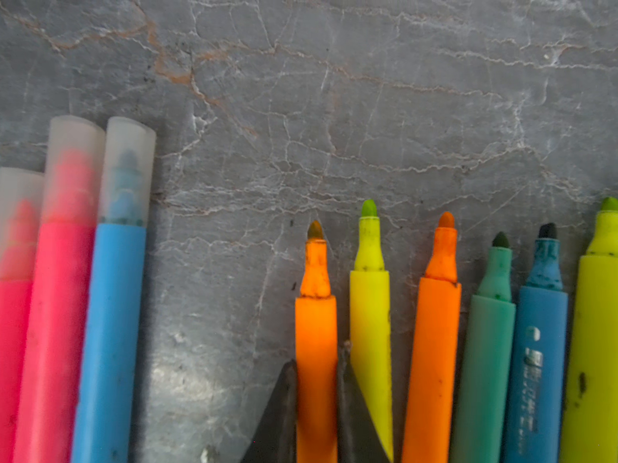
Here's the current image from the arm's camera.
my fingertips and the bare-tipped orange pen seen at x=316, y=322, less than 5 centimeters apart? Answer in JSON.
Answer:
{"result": true}
